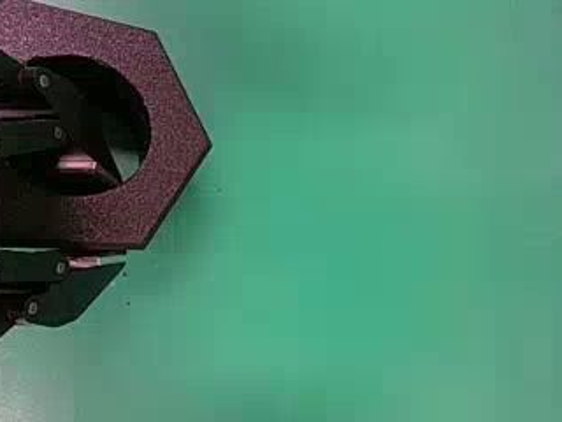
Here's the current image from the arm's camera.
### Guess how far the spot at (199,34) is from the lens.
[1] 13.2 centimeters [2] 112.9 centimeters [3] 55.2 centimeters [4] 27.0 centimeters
4

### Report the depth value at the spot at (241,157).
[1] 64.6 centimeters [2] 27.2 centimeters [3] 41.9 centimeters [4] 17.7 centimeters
2

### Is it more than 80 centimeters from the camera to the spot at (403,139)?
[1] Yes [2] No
2

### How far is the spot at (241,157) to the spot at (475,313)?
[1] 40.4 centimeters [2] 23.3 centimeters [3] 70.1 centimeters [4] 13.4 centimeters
2

